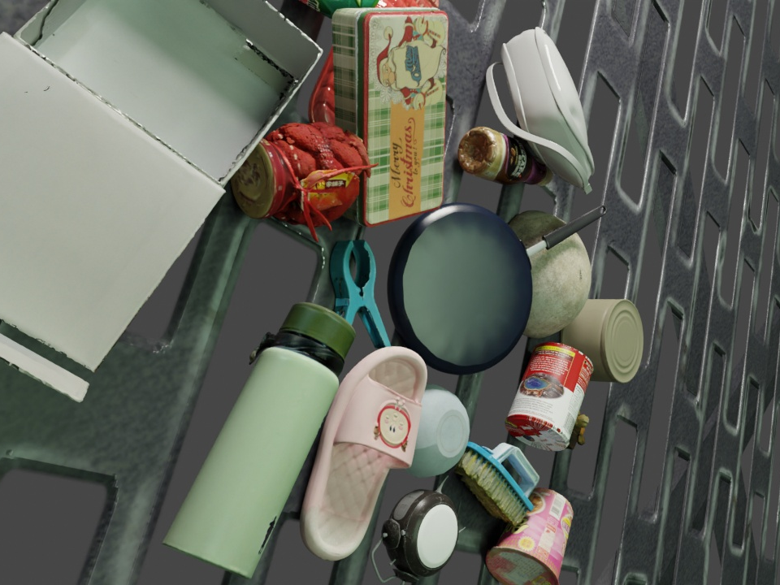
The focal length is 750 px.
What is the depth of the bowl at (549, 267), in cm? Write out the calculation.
Edge pixels: (533, 210), (550, 336)
Real span ≈ 17.2 cm
Apparent span = √((550 − 533)² + (336 − 210)²) = 127 px
Distance = focal length × real span / apparent span = 750 × 17.2 / 127 = 101.6 cm
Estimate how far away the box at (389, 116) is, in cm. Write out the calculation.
Edge pixels: (389, 8), (389, 222)
Real span ≈ 21.2 cm
Apparent span = 222 − 8 = 214 px
Distance = focal length × real span / apparent span = 750 × 21.2 / 214 = 74.3 cm
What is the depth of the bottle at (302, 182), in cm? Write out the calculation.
Edge pixels: (328, 123), (255, 218)
Real span ≈ 10.7 cm
Apparent span = √((328 − 255)² + (218 − 123)²) = 120 px
Distance = focal length × real span / apparent span = 750 × 10.7 / 120 = 66.9 cm
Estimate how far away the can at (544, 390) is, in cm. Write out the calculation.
Edge pixels: (567, 345), (533, 447)
Real span ≈ 14.2 cm
Apparent span = √((567 − 533)² + (447 − 345)²) = 108 px
Distance = focal length × real span / apparent span = 750 × 14.2 / 108 = 98.6 cm
